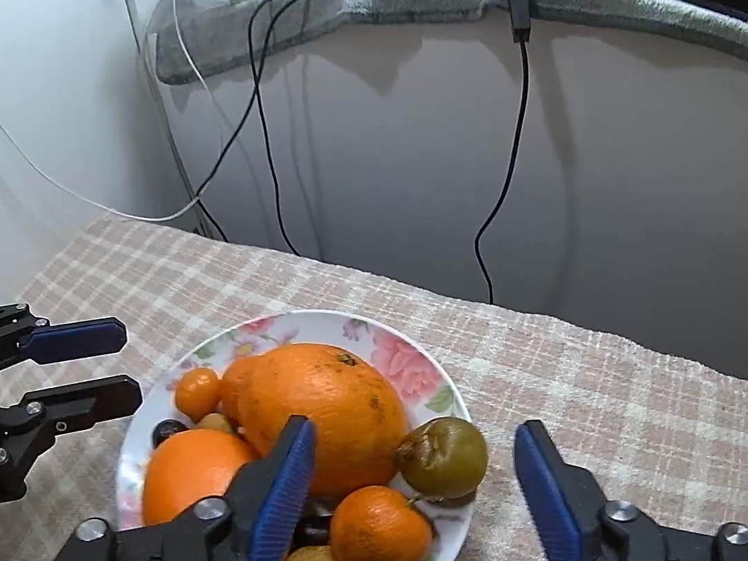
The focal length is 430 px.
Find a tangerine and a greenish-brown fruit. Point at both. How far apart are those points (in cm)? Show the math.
Tangerine: pixel (381, 532), depth ≈ 12.9 cm
Greenish-brown fruit: pixel (443, 457), depth ≈ 14.5 cm
Difference across the image ≈ 3.0 cm
Depth difference = 14.5 - 12.9 = 1.6 cm
Total distance = √(difference across the image² + depth difference²) = √(3.0² + 1.6²) = 3.4 cm
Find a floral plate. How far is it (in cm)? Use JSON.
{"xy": [409, 366], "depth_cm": 20.8}
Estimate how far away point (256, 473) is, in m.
0.090
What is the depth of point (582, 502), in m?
0.077
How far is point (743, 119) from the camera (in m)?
0.212
